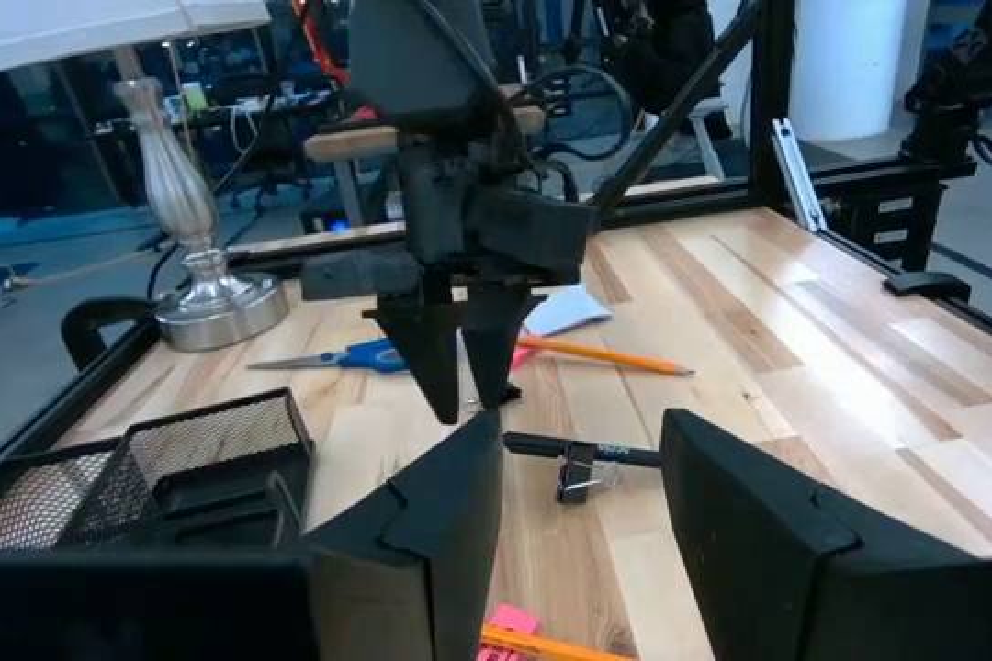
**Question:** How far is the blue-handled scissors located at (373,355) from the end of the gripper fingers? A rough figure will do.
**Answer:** 43 centimetres

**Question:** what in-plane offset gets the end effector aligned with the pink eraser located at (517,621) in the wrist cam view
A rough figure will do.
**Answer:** 2 centimetres left / 16 centimetres down

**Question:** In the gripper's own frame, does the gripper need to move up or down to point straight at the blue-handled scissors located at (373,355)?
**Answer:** down

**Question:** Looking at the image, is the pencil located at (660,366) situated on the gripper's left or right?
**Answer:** right

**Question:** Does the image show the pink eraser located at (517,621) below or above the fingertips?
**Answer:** below

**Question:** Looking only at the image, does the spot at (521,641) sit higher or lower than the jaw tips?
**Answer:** lower

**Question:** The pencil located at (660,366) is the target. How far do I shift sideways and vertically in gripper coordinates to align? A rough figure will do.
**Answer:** 9 centimetres right / 12 centimetres down

